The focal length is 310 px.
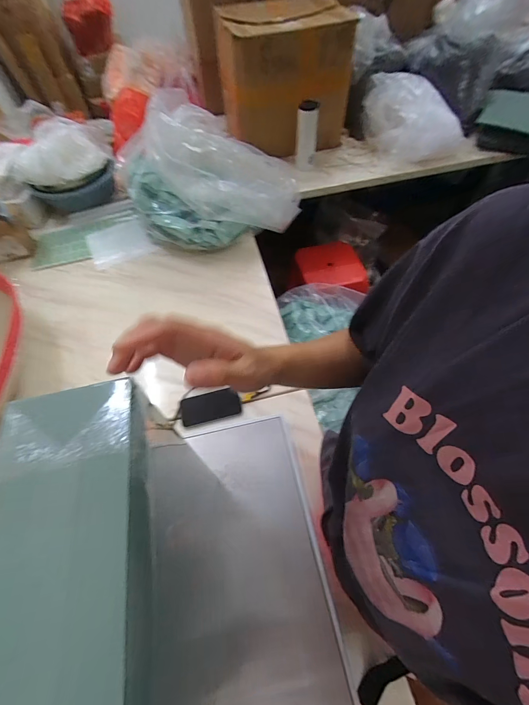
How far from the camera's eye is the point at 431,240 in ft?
0.90

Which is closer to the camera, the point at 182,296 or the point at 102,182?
the point at 182,296

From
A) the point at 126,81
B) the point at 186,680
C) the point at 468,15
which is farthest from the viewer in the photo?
the point at 126,81

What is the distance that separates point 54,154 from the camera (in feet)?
3.14

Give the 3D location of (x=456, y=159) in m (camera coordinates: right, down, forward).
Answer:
(0.775, -0.781, 1.274)

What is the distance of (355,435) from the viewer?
0.33m

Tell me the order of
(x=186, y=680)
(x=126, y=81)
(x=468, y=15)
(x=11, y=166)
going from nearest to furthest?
(x=186, y=680) < (x=11, y=166) < (x=468, y=15) < (x=126, y=81)

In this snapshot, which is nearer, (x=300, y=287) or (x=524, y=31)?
(x=300, y=287)

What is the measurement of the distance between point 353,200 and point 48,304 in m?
1.50

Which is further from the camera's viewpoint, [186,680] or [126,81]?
[126,81]

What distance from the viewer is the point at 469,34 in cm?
119.1

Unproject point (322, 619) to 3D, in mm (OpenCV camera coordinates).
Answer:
(82, 378, 446)

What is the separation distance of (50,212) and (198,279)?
67.2 cm

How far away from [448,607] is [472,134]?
1.69 metres

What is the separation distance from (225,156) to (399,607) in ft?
3.52

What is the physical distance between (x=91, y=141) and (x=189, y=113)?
1.305 feet

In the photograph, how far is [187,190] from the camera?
2.864 ft

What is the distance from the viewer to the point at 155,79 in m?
1.49

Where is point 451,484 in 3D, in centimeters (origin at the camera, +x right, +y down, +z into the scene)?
(13.9, 9.8, 23.4)

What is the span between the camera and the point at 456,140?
1.28 m

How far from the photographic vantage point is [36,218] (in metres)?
1.14

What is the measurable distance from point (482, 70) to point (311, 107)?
0.87 m

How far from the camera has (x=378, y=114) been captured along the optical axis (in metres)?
1.29
